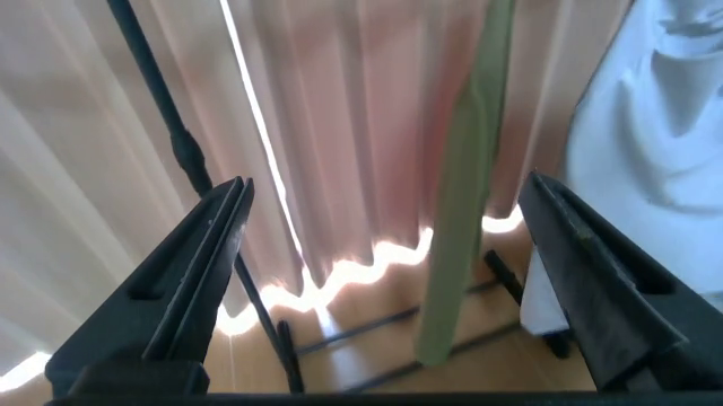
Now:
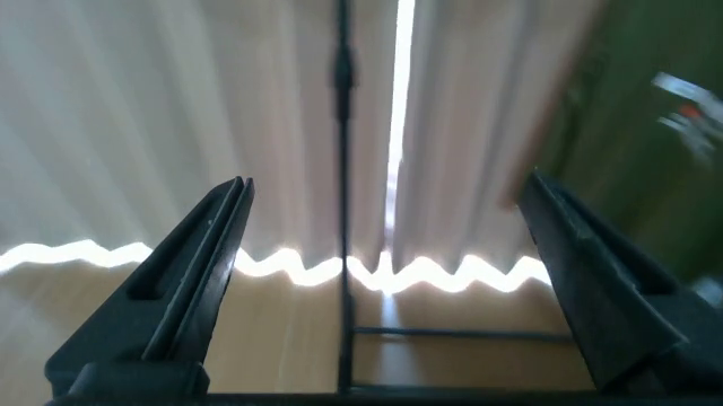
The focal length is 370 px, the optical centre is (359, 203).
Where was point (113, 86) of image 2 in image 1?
out of view
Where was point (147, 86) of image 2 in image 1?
out of view
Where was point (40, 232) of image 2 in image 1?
out of view
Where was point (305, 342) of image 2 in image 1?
[256, 382]
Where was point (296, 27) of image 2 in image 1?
[131, 105]
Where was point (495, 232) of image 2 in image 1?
[391, 220]
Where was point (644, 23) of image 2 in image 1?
[435, 24]
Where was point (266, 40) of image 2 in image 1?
[104, 124]
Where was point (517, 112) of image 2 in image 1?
[367, 118]
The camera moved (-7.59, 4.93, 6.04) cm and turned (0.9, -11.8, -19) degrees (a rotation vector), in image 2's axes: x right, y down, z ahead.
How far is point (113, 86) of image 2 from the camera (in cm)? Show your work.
Same point in image 1: out of view, so can't triangulate
Depth by eye ≈ 75.7 cm
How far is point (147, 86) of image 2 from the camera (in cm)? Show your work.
Same point in image 1: out of view, so can't triangulate
Depth by eye ≈ 75.2 cm
